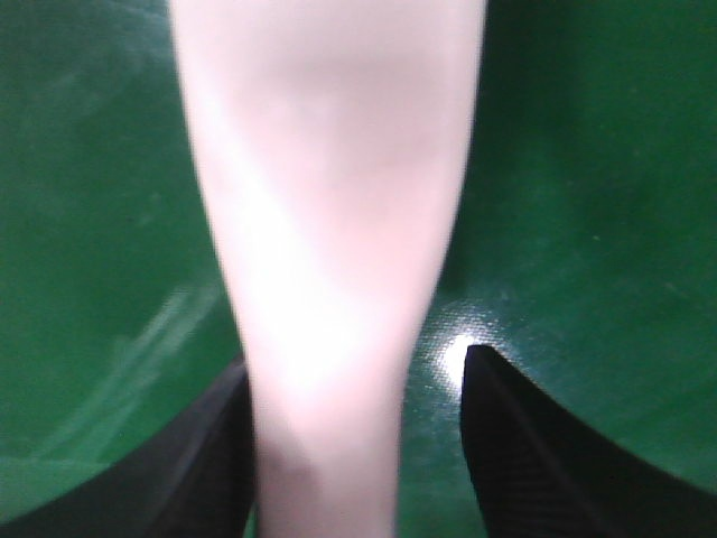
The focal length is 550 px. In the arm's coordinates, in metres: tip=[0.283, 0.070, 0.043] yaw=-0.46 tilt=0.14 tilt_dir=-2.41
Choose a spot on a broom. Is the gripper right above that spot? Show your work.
Broom: pixel (326, 168)
Spot straight below the gripper: (361, 388)
Gap right in the image ≈ -0.005 m
Gap up in the image ≈ 0.057 m
Image right, in the arm's axes = (cos(yaw), sin(yaw)) = (cos(-0.46), sin(-0.46)) = (0.896, -0.444)
Image up, in the arm's axes = (-sin(yaw), cos(yaw)) = (0.444, 0.896)
Move = gap right · image right + gap up · image up = -0.005 · (0.896, -0.444) + 0.057 · (0.444, 0.896) = (0.021, 0.053) m
New position = tip + move = (0.283, 0.070) + (0.021, 0.053) = (0.304, 0.123) m
Distance to move = √(0.021² + 0.053²) = 0.057 m
Lined up (within 0.02 m)? 0.057 ≥ 0.02, so no
